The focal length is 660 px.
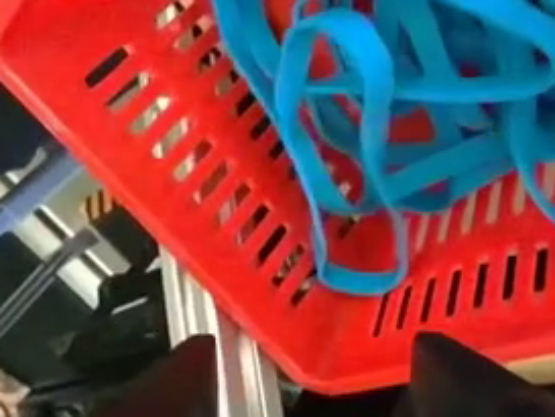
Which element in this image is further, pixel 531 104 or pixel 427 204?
pixel 427 204

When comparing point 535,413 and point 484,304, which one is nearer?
point 535,413

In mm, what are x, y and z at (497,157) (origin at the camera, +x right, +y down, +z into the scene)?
(44, -10, 136)

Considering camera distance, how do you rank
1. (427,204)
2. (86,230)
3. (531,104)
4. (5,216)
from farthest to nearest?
(86,230)
(5,216)
(427,204)
(531,104)

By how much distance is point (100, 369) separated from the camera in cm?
33.0

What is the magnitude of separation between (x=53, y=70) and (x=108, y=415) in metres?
0.08

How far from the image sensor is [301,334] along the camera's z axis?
0.16 metres

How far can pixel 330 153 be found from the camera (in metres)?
0.17

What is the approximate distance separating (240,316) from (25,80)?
2.66 inches

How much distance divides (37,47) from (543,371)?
15.7cm

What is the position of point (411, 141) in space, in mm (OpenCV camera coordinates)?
(29, -14, 147)

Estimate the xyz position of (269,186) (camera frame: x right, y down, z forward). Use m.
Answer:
(-0.002, -0.005, 0.161)

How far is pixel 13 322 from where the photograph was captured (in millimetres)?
1719

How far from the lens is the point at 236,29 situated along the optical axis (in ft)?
0.49

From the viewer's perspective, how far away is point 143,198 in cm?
14.1

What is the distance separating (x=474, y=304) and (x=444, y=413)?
0.05m

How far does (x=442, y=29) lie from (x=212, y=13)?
5.6cm

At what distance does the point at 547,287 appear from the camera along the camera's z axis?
0.413 ft

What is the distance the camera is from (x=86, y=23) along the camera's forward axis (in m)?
0.14

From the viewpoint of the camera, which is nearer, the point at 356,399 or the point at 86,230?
the point at 356,399

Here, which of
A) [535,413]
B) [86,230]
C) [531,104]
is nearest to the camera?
[535,413]

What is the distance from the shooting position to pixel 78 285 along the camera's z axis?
1.82 metres
